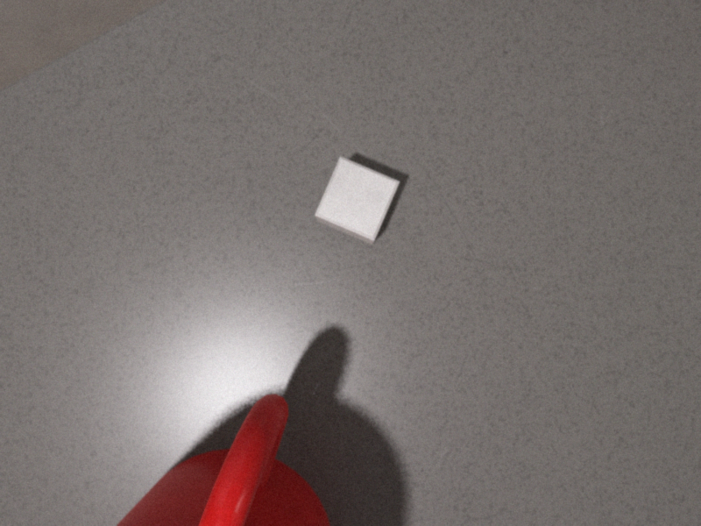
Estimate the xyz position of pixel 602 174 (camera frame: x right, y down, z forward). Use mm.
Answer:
(101, -35, 218)

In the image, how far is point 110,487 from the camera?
0.703 ft

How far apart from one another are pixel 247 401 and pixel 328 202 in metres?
0.086

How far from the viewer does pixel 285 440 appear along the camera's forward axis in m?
0.215

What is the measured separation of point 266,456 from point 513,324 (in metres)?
0.121

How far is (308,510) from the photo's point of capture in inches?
7.63

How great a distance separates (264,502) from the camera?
0.175m

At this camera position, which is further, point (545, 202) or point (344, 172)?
point (545, 202)

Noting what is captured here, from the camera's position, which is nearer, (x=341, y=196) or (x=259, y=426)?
(x=259, y=426)

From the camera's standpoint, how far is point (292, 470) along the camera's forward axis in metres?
0.213

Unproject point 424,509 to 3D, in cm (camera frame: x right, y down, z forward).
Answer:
(2.9, 9.7, 21.4)

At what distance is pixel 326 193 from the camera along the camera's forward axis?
194 mm

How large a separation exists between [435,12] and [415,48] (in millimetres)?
17

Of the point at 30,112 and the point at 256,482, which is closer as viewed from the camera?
the point at 256,482

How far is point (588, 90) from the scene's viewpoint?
219 millimetres

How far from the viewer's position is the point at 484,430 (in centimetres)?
21.5

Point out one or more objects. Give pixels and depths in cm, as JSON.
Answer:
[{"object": "block", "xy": [356, 200], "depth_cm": 19.4}]
